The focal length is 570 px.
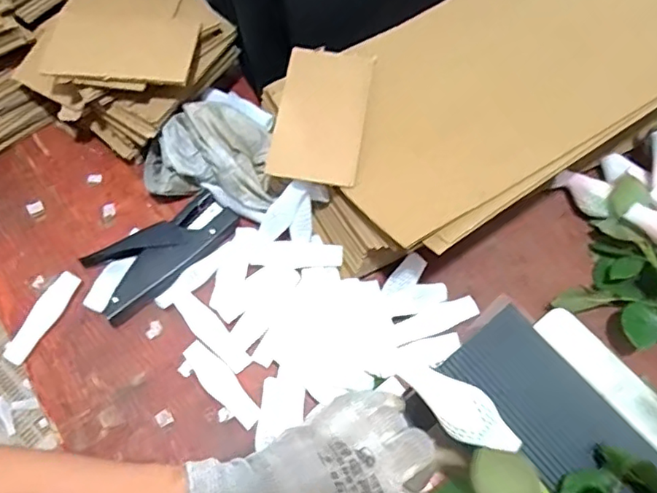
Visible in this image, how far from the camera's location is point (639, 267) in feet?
1.760

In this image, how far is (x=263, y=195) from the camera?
1.842 ft

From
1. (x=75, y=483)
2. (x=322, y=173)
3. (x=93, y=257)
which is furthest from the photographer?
(x=93, y=257)

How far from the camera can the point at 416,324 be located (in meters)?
0.533

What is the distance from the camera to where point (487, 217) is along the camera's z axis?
46.0 centimetres

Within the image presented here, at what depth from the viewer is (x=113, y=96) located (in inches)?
21.69

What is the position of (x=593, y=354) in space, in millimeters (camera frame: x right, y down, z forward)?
(245, 100, 522)

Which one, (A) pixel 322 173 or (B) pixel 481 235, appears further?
(B) pixel 481 235

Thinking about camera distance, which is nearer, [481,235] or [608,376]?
[608,376]

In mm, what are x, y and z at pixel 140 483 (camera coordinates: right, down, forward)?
(-97, 122, 291)

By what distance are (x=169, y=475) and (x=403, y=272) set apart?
311 mm

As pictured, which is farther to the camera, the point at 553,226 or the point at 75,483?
the point at 553,226

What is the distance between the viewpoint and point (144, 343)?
1.749 feet

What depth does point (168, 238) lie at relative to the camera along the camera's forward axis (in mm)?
555

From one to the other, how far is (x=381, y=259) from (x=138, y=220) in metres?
0.256

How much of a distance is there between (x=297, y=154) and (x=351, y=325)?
0.166 metres

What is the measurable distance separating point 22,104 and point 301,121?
0.322m

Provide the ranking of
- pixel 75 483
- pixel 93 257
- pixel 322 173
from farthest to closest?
pixel 93 257 > pixel 322 173 > pixel 75 483

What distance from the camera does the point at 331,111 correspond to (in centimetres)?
52.7

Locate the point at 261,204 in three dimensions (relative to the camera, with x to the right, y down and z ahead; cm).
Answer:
(-6.6, -4.1, 55.8)

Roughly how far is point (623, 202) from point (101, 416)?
1.718 ft

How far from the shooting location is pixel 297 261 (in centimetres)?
54.6

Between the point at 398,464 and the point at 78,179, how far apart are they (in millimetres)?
468
